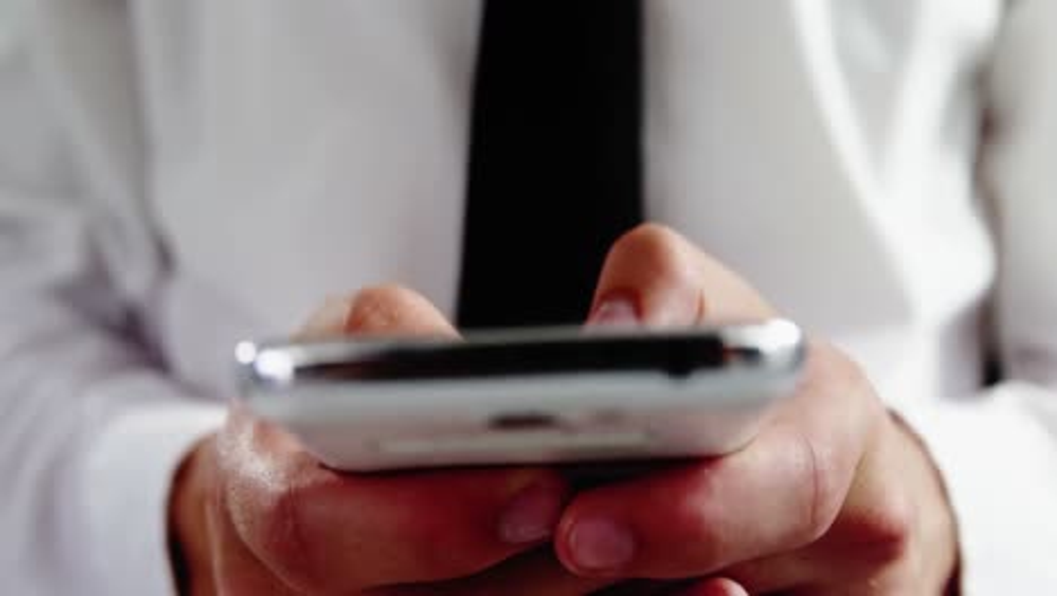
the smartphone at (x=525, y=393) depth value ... 198 mm
